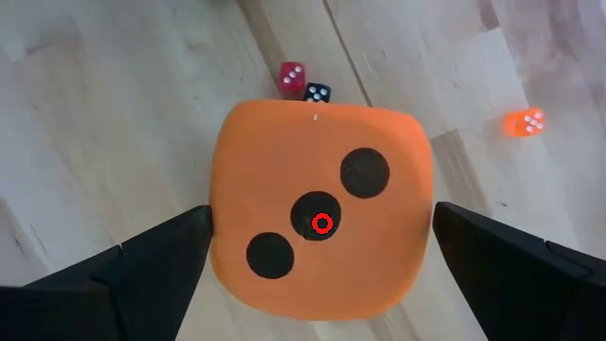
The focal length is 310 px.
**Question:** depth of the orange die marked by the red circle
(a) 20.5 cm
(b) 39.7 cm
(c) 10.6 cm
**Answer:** c

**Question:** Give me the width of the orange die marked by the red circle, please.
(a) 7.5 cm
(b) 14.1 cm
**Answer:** a

